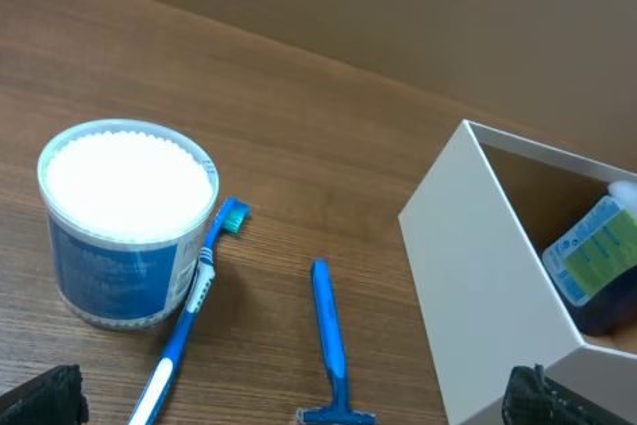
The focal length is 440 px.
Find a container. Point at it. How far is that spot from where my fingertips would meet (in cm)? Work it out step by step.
Where the fingertips would meet: pixel (292, 388), depth ~ 9.5 cm
Container: pixel (123, 274), depth ~ 19.8 cm
Ahead = object depth - fingertip depth = 19.8 - 9.5 = 10.3 cm
Right of the fingertips ~ -7.8 cm
Down from the fingertips ~ -1.5 cm
Straight-line distance = sqrt(ahead**2 + right**2 + down**2) = sqrt(10.3**2 + (-7.8)**2 + (-1.5)**2) = 13.0 cm
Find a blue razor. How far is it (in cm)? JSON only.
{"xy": [336, 416], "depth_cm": 23.3}
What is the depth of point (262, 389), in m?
0.24
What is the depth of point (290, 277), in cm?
29.9
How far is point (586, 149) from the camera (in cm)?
65.7
